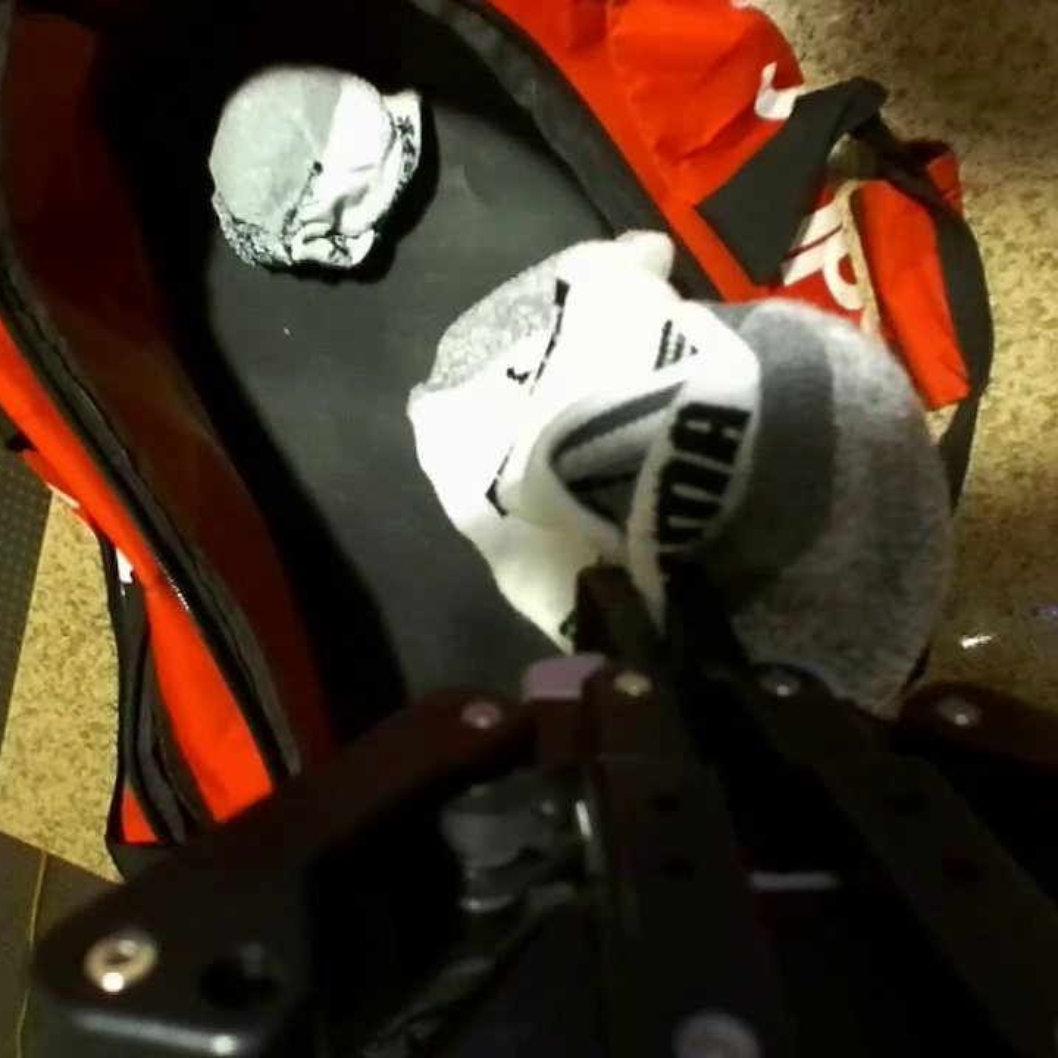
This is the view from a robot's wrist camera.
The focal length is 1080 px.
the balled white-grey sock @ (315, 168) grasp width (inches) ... 3.4
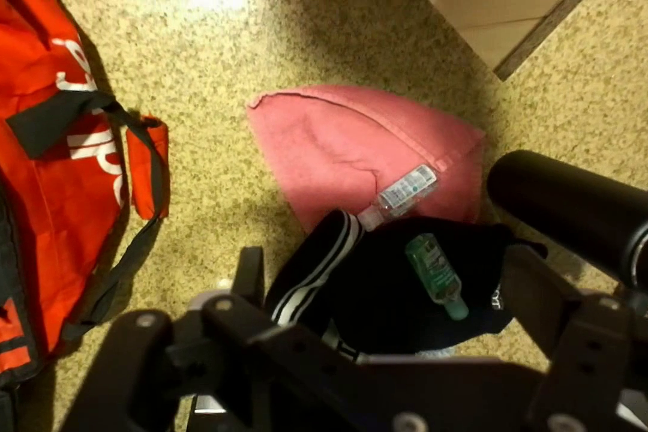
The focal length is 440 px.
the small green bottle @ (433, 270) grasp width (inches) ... 1.5
